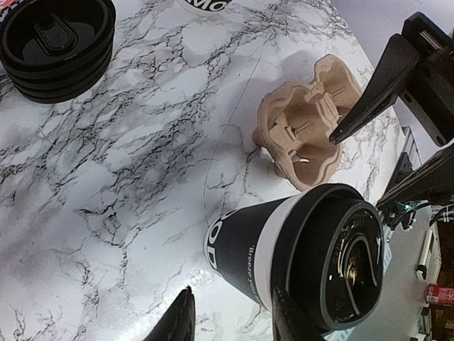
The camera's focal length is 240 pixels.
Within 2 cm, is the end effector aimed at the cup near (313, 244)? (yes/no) No.
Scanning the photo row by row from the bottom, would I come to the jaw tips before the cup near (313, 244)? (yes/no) Yes.
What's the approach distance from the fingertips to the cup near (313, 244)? Approximately 1.4 cm.
